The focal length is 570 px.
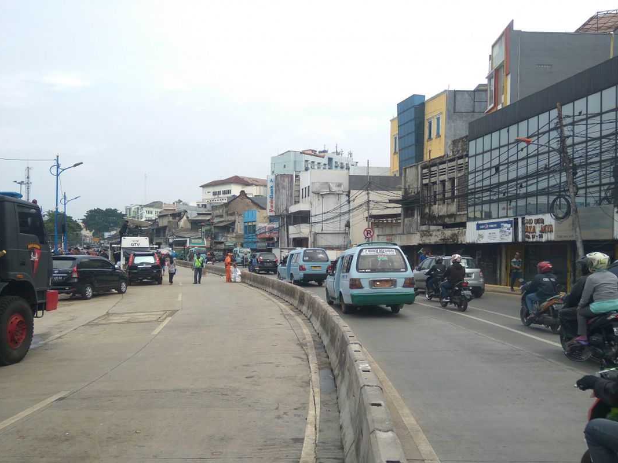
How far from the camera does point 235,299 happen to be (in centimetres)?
2157

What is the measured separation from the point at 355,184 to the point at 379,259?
1993 inches

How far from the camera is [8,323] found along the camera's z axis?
9.24 m

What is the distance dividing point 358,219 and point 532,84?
27.2 metres

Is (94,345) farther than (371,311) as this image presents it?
No

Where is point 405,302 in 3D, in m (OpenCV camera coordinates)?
(2.52, 1.86, 14.84)

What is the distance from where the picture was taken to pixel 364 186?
6370 cm

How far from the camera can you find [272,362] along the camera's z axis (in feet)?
30.9

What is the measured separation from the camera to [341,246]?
63.6 m

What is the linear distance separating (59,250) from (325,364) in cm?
4110

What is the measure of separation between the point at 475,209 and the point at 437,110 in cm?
1750

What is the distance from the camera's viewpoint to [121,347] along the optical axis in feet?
36.5

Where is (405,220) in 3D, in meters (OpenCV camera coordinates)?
(7.96, -0.93, 46.52)

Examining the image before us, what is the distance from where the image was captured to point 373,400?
15.4 ft

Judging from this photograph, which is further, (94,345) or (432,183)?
(432,183)

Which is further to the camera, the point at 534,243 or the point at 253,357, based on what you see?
the point at 534,243

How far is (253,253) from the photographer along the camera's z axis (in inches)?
2322

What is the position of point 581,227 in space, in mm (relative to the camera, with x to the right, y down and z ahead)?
(12278, -195, 25516)

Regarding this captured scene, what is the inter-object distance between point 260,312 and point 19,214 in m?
8.20

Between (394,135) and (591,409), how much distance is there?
57117 millimetres

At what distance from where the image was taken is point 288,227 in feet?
234

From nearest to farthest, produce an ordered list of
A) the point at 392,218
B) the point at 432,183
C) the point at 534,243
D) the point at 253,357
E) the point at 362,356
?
the point at 362,356
the point at 253,357
the point at 534,243
the point at 432,183
the point at 392,218

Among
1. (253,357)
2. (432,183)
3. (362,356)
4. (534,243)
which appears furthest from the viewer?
(432,183)
